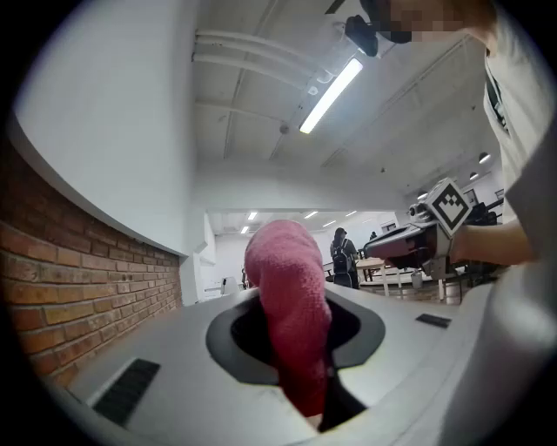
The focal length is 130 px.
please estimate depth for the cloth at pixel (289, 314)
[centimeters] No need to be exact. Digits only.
6

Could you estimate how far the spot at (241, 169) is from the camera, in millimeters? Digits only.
2294

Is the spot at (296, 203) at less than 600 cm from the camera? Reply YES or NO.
YES

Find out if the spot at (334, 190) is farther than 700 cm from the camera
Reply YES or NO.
NO

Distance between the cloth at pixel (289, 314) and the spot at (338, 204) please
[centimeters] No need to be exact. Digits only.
340

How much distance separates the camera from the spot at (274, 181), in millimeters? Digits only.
2538

